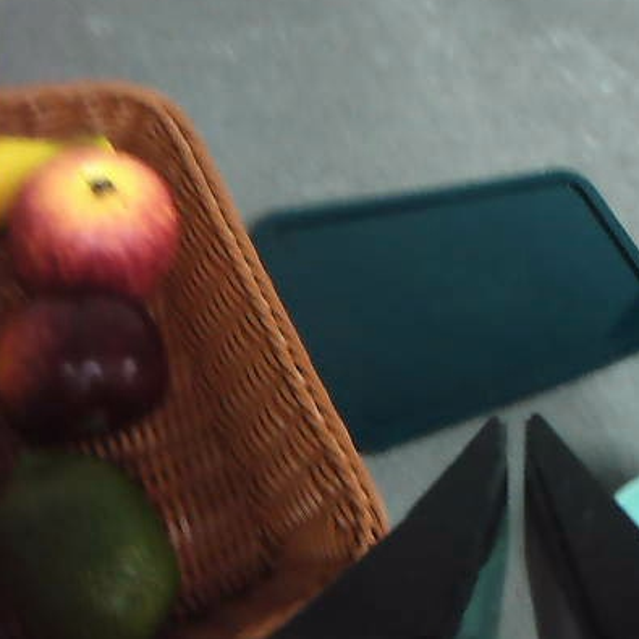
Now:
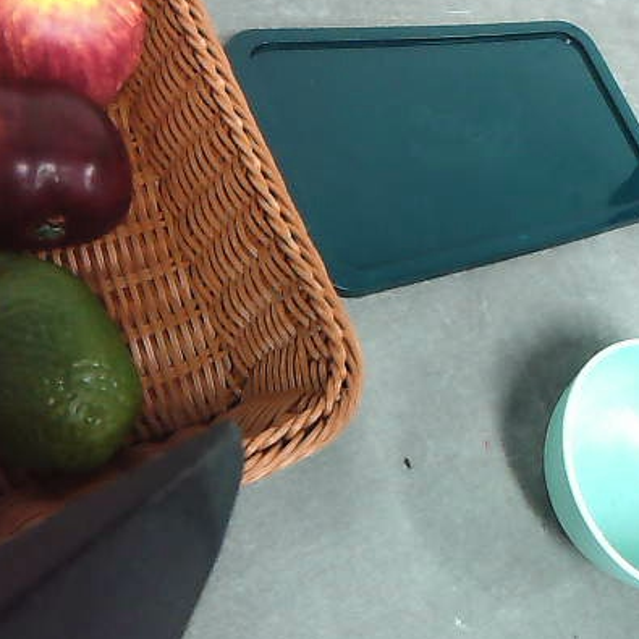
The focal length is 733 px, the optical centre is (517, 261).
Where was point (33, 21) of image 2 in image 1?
[79, 237]
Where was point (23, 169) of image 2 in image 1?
[71, 371]
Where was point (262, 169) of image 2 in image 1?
[288, 346]
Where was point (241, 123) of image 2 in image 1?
[268, 306]
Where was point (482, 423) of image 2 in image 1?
[512, 573]
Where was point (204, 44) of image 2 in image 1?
[233, 237]
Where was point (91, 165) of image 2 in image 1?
[130, 360]
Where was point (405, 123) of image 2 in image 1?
[418, 280]
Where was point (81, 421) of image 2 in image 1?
[123, 612]
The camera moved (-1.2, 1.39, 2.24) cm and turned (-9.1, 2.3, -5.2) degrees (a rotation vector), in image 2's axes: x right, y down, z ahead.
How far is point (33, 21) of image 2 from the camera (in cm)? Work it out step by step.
In image 1: (79, 237)
Lens distortion: small
Without the rotation = (79, 237) rotated by (9.1, -2.3, 5.2) degrees = (37, 73)
Disparity in y = 73 - 21 = 52 px
Pixels from centre = 73 - 261 = -188 px
Depth = (focal length × move down - pixels from centre × move ahead) / disparity = (733 × 1.39 - (-188) × 2.24) / 52 = (1018.87 - (-421.12)) / 52 = 1439.99 / 52 = 27.7 cm
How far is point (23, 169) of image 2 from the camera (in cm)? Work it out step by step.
In image 1: (71, 371)
Lens distortion: small
Without the rotation = (71, 371) rotated by (9.1, -2.3, 5.2) degrees = (30, 212)
Disparity in y = 212 - 169 = 43 px
Pixels from centre = 212 - 261 = -49 px
Depth = (focal length × move down - pixels from centre × move ahead) / disparity = (733 × 1.39 - (-49) × 2.24) / 43 = (1018.87 - (-109.76)) / 43 = 1128.63 / 43 = 26.2 cm
